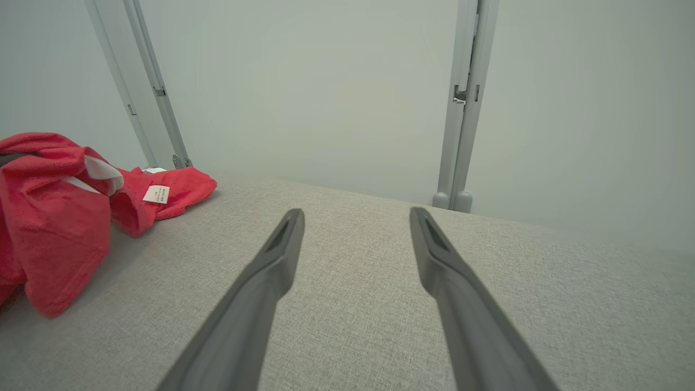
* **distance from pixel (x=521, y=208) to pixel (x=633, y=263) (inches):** 14.8
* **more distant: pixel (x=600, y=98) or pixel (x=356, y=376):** pixel (x=600, y=98)
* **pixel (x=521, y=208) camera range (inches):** 24.6
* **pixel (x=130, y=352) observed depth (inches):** 8.1
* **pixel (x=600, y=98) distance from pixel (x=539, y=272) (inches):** 17.3
